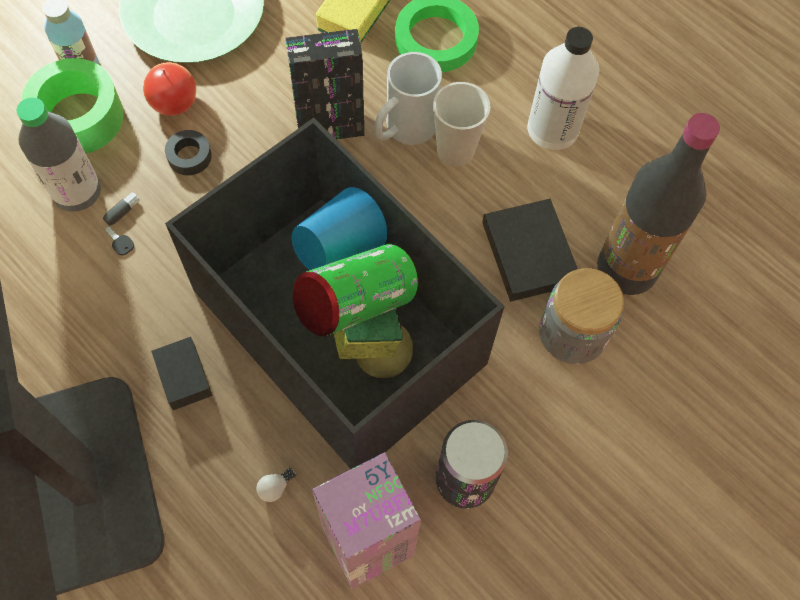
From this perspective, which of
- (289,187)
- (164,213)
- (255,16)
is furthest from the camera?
(255,16)

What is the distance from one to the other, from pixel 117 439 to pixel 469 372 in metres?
0.40

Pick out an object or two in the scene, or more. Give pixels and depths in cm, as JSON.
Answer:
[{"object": "cup", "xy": [340, 229], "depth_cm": 101.4}, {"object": "can", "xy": [354, 289], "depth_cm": 93.4}]

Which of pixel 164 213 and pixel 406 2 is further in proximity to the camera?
pixel 406 2

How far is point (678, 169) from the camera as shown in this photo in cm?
94.8

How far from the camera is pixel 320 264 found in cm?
102.1

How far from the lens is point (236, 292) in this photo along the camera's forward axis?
1149mm

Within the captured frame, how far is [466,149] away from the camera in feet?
3.90

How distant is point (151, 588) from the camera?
1.01 meters

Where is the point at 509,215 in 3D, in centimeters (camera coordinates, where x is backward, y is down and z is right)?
(-117.7, -10.3, 13.4)

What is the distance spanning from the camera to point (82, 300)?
1145 millimetres

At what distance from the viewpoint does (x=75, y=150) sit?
3.637 feet

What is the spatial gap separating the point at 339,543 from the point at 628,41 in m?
0.82

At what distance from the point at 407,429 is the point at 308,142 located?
339mm

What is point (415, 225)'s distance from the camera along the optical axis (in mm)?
1005

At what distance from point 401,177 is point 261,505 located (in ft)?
1.46

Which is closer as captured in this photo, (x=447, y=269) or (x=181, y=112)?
(x=447, y=269)

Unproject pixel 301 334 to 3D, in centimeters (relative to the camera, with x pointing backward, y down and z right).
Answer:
(-112.9, 4.1, -11.6)
